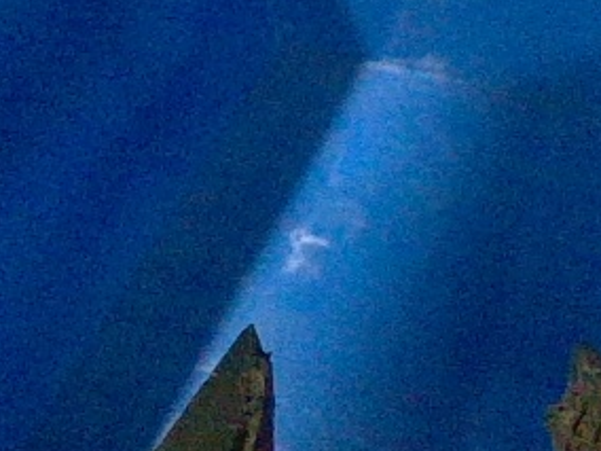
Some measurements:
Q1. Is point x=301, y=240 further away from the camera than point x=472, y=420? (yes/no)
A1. yes

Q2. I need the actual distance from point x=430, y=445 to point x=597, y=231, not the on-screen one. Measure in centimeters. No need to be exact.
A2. 13

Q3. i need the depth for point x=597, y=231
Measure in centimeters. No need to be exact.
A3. 38

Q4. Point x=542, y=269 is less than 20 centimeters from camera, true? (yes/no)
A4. no

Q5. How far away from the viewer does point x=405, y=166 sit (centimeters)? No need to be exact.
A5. 42

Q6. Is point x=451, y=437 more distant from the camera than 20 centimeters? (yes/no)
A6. yes

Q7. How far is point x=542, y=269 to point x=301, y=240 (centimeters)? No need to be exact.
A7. 11

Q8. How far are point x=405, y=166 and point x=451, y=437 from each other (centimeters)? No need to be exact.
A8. 14

